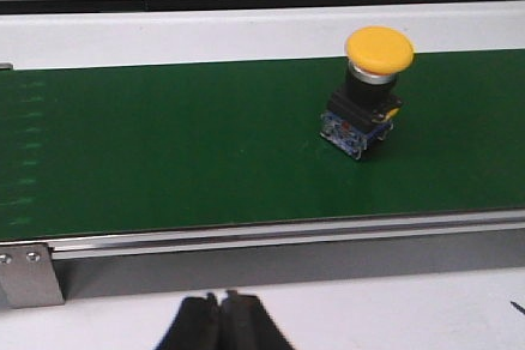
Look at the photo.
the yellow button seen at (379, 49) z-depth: 0.327 metres
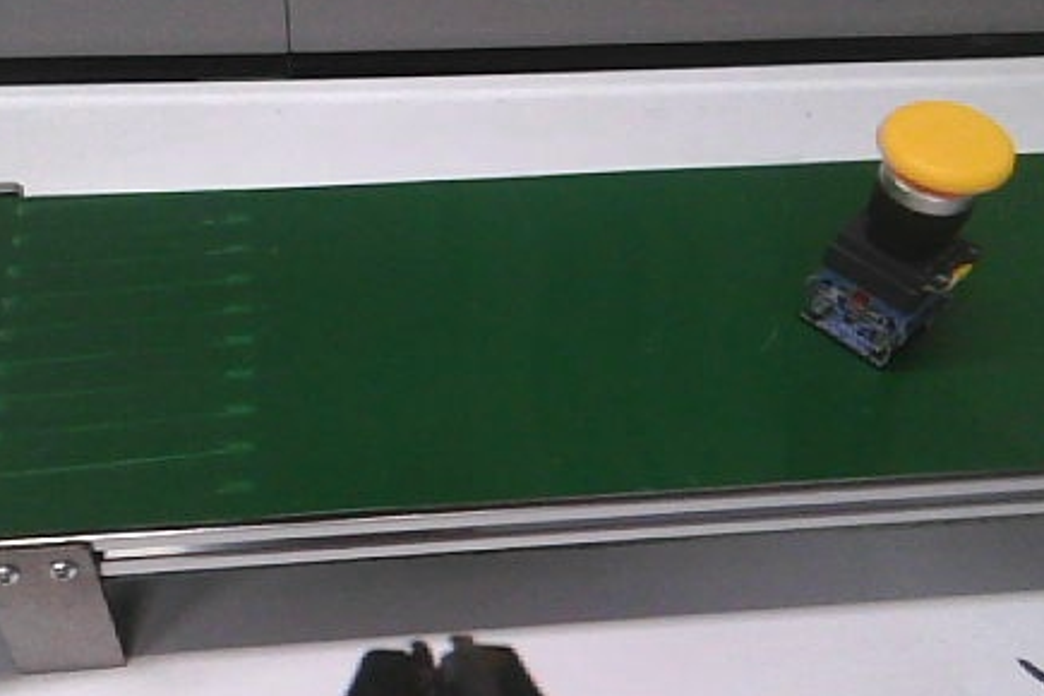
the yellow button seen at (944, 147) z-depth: 0.337 metres
